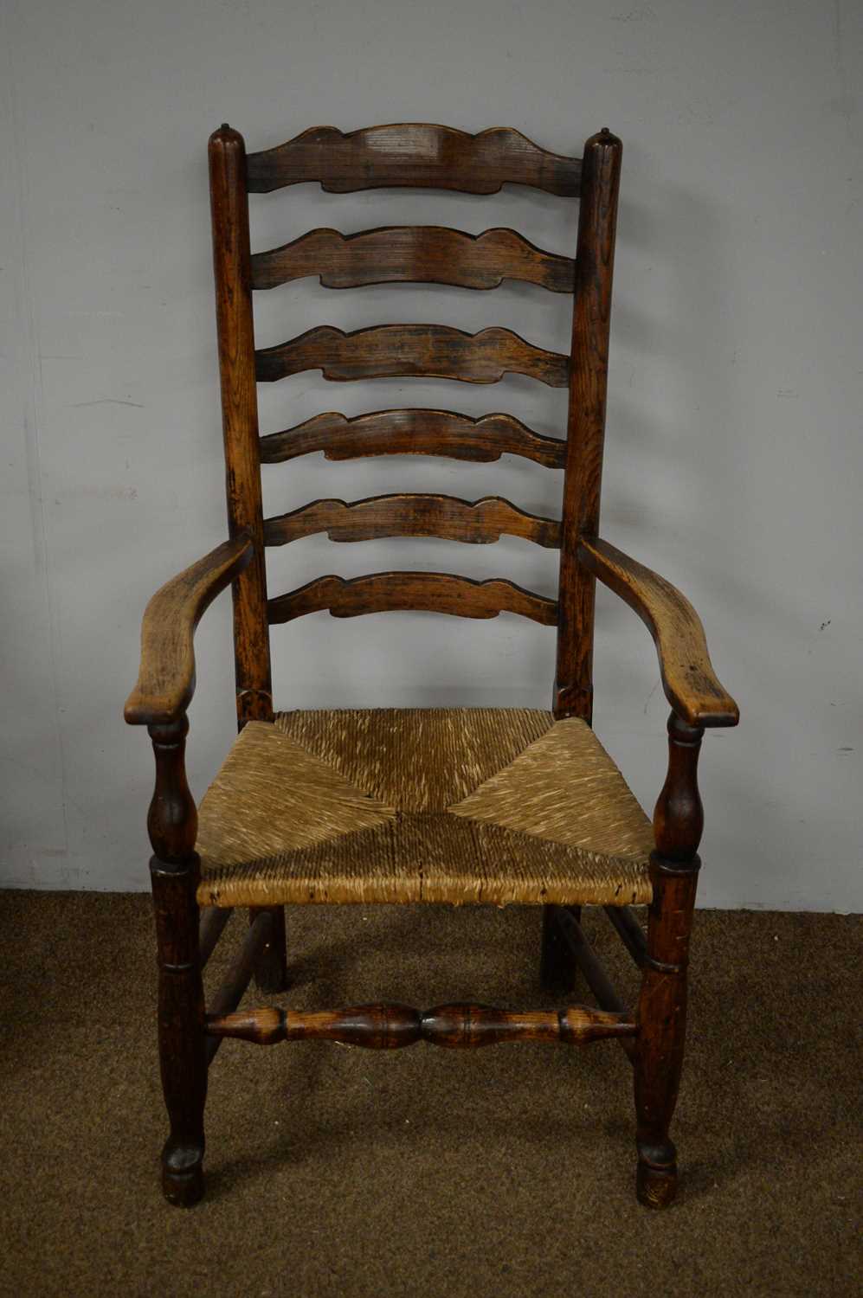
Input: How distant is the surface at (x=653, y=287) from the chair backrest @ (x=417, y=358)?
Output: around 38 cm
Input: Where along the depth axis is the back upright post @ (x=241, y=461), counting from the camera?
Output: around 218 cm
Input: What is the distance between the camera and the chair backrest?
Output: around 221 cm
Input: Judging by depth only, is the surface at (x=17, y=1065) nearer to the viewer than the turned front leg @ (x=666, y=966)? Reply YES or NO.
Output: NO
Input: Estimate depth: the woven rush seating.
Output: around 202 cm
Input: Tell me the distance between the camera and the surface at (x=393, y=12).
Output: around 226 cm
